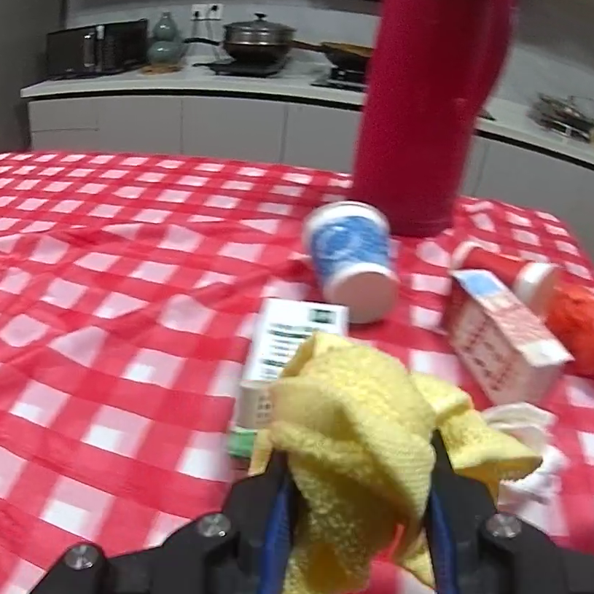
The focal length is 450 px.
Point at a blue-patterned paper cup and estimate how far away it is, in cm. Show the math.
Position in the image: (348, 237)
Opposite edges: (315, 269), (389, 255)
Size in pixels = √((389 - 315)² + (269 - 255)²) = 75 px
Physical size ≈ 5.7 cm
Distance from the camera = focal length × physical size / size in pixels = 450 × 5.7 / 75 = 34.2 cm
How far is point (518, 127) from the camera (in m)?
1.577
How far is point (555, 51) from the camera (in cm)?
169.8
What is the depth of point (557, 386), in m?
0.319
